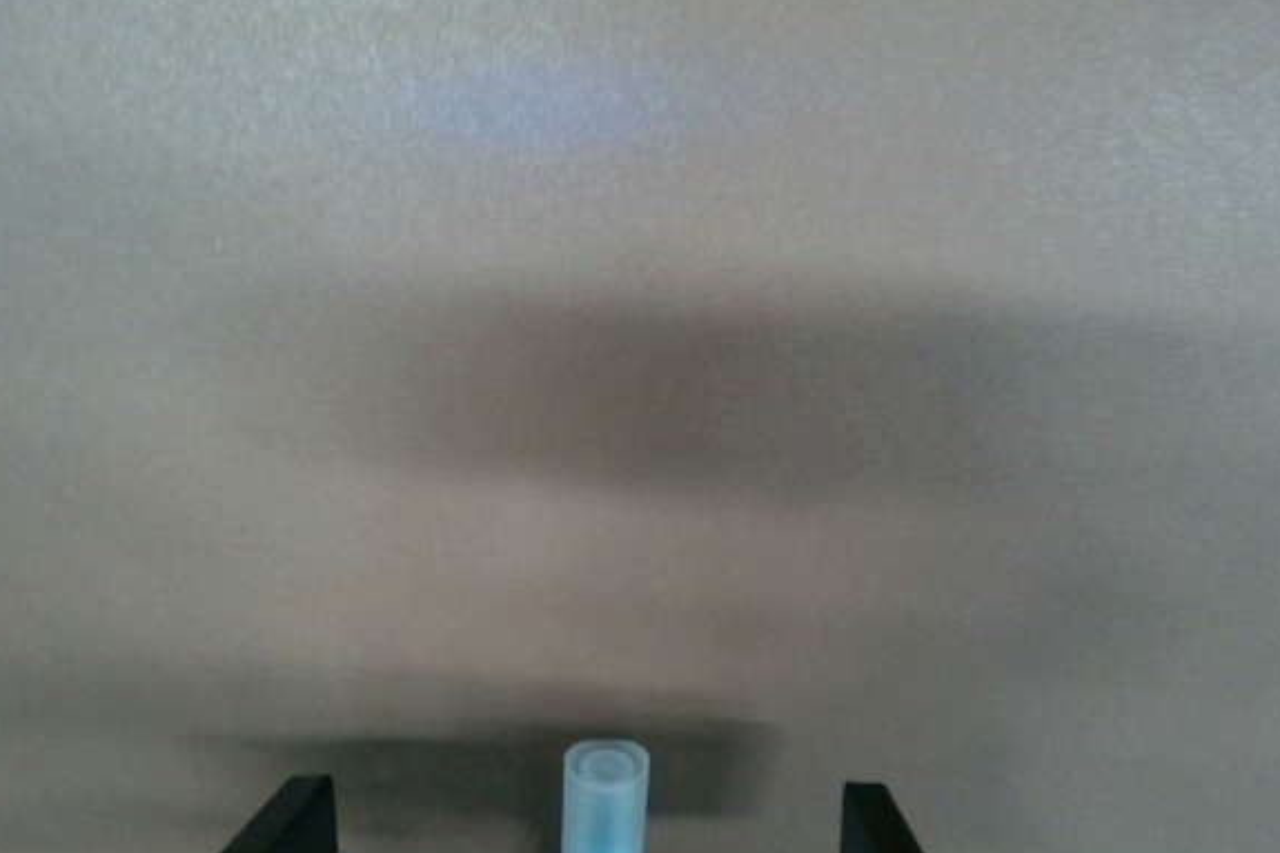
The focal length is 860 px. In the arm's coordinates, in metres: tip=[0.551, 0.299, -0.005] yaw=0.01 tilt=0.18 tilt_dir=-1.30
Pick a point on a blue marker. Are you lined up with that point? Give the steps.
Blue marker: at (608, 773)
Spot straight below the gripper: (598, 802)
Gap right in the image ≈ 0.002 m
Gap up in the image ≈ 0.010 m
Image right, in the arm's axes = (cos(yaw), sin(yaw)) = (cos(0.01), sin(0.01)) = (1.000, 0.010)
Image up, in the arm's axes = (-sin(yaw), cos(yaw)) = (-0.010, 1.000)
Move = gap right × image right + gap up × image up = 0.002 × (1.000, 0.010) + 0.010 × (-0.010, 1.000) = (0.002, 0.010) m
Goal = tip + move = (0.551, 0.299) + (0.002, 0.010) = (0.553, 0.309) m
Length of the move = √(0.002² + 0.010²) = 0.010 m
Lined up (within 0.02 m)? 0.010 < 0.02, so yes
